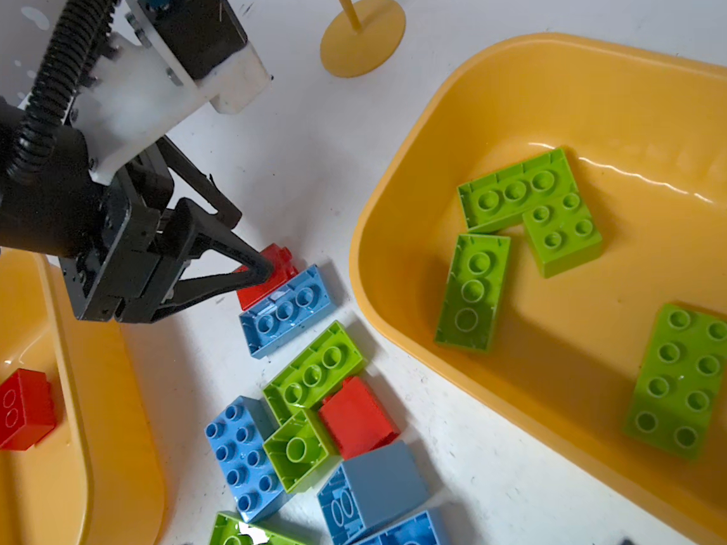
> If this photo were turned upside down, would the green lego located at (x=688, y=352) show up to the right or left of the blue brick located at (x=300, y=302)?
left
> To centre the green lego located at (x=688, y=352) by trimming the frame, which side should I trim, left or right?
left
